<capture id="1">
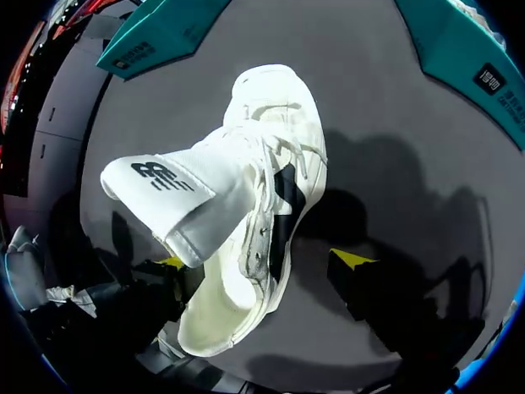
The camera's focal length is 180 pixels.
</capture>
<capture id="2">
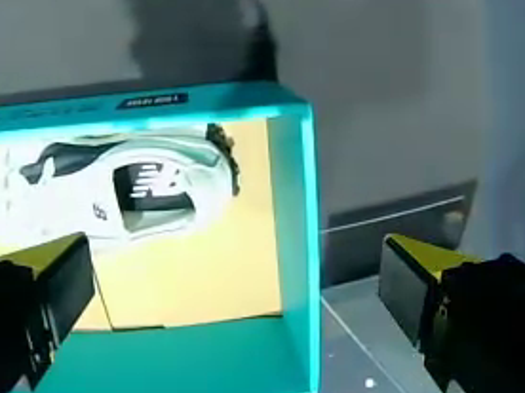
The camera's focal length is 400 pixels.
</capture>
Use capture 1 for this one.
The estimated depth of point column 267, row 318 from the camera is 8.1 in.
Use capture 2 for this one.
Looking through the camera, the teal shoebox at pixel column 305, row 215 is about 11.8 in away.
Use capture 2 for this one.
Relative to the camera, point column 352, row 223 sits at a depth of 18.5 in.
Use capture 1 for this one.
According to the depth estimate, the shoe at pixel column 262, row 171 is 4.0 in from the camera.
